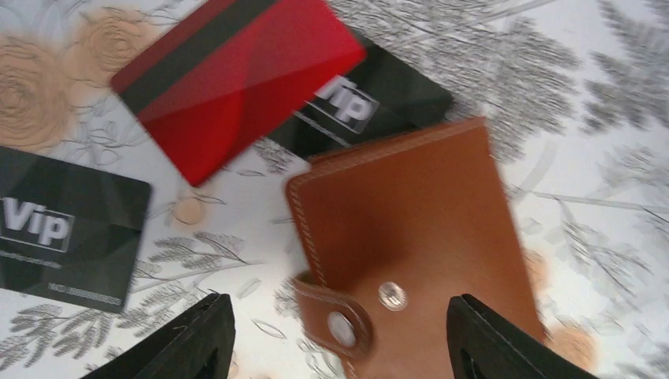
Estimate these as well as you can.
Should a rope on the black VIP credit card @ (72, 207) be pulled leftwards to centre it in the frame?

No

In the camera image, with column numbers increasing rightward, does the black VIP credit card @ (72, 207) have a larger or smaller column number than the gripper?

Smaller

